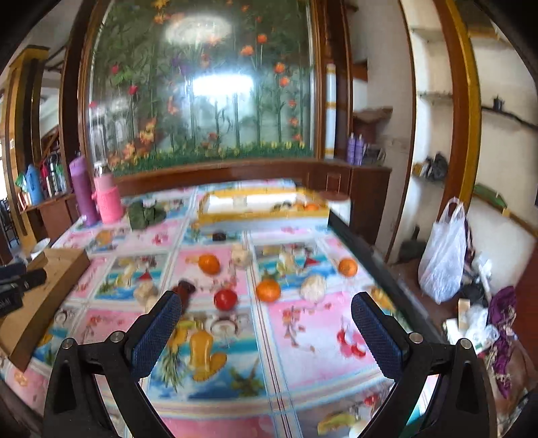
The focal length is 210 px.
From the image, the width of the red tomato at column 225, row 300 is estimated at 3.1 cm.
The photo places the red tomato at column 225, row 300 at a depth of 24.6 cm.
